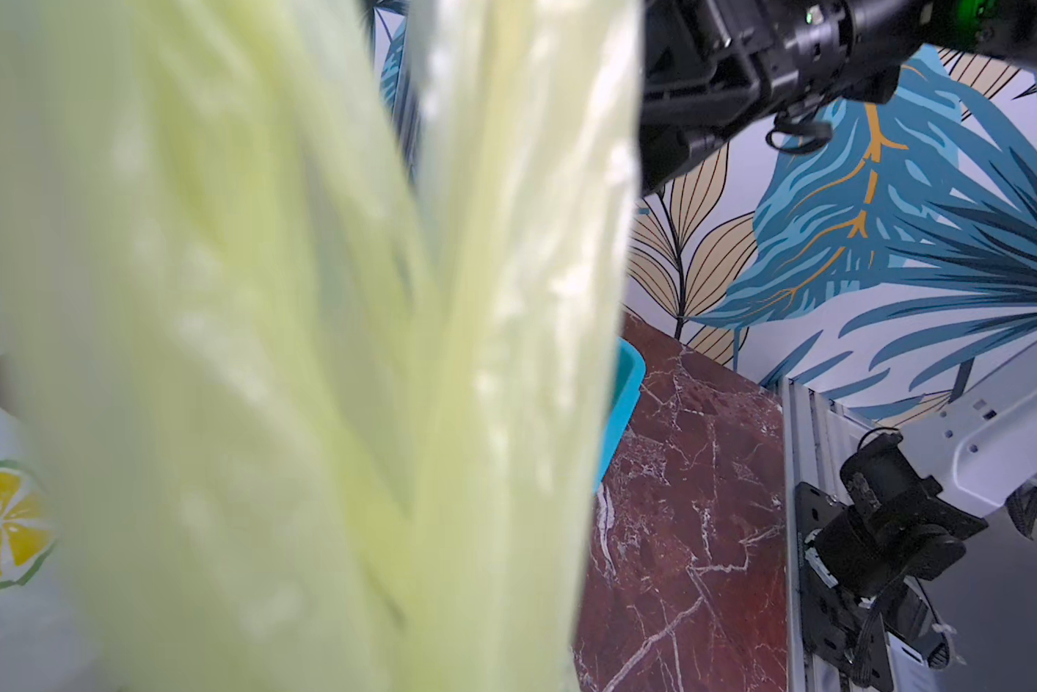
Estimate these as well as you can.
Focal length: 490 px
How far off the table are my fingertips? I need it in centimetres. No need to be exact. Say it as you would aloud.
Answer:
Thirty centimetres
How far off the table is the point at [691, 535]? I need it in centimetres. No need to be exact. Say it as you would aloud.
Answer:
Zero centimetres
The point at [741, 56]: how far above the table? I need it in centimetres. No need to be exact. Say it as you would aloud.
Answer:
Thirty-nine centimetres
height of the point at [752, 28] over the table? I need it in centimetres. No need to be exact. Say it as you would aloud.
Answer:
Thirty-nine centimetres
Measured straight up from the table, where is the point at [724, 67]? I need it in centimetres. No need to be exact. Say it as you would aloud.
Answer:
Thirty-eight centimetres
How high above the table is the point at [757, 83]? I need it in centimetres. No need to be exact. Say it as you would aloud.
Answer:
Thirty-eight centimetres
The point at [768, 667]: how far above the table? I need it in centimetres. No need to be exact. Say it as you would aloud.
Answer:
Zero centimetres
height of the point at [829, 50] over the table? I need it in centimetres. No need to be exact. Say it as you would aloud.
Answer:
Forty centimetres
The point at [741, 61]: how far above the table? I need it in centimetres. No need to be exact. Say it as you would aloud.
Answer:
Thirty-eight centimetres
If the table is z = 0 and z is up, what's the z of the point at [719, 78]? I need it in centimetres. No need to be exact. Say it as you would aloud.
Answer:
Thirty-eight centimetres
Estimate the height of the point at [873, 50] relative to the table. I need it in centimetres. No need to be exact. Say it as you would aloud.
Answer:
Forty centimetres
